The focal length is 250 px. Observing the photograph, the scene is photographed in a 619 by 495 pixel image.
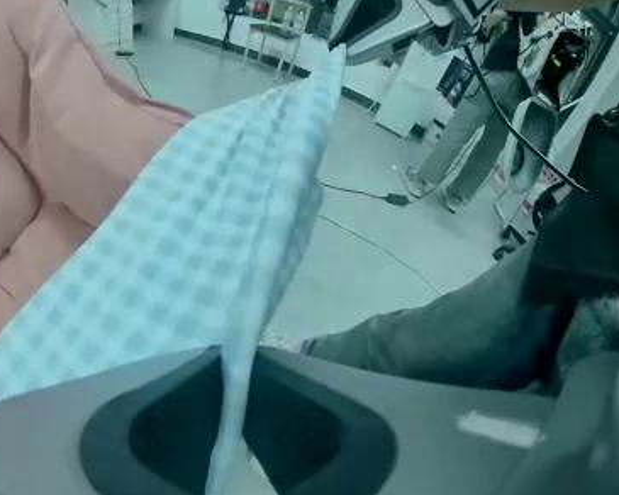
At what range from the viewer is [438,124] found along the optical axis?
2172 mm

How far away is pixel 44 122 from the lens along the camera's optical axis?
0.18m

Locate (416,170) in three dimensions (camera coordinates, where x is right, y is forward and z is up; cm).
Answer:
(71.4, 167.7, 48.2)

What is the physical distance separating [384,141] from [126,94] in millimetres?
2033

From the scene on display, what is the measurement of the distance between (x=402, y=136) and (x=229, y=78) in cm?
156.3

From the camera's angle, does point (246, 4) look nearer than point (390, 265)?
No

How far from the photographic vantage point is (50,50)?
0.15m

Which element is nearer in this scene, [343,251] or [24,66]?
[24,66]

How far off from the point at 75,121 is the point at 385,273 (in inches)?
45.26

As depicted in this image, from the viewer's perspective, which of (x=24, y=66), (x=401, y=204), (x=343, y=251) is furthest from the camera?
(x=401, y=204)

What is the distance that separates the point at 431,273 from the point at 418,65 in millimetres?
1556

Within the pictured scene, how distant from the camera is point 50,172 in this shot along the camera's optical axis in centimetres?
21.8

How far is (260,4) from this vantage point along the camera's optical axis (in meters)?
2.02

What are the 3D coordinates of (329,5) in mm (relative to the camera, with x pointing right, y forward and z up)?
(383, 1977, 2321)

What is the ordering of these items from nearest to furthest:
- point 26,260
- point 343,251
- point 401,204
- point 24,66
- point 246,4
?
point 24,66, point 26,260, point 343,251, point 401,204, point 246,4

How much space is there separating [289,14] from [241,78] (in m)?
0.90

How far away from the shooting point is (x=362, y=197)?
4.566ft

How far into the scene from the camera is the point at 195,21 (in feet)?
6.65

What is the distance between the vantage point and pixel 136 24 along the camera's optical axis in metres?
1.95

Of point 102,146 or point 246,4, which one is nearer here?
point 102,146

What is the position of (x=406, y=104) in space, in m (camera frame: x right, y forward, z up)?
(0.854, 1.988, 1.135)

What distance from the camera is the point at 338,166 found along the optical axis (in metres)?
1.49

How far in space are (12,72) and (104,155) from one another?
0.703 ft
